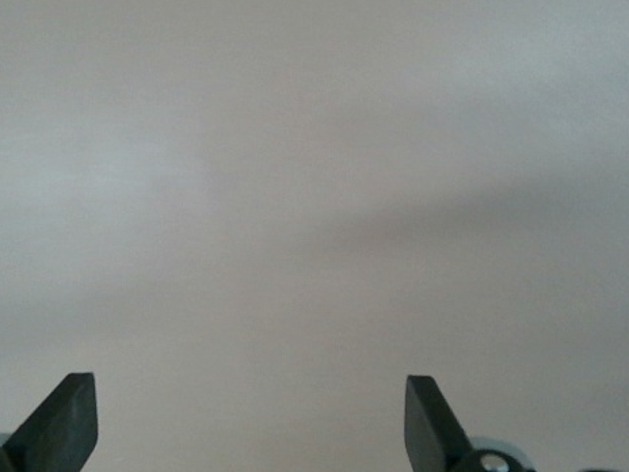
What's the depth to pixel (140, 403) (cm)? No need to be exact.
45
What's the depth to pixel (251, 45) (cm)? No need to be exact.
41
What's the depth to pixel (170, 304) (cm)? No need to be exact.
44
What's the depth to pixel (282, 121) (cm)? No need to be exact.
42
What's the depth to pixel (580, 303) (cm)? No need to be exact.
45
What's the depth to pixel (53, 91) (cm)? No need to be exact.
40
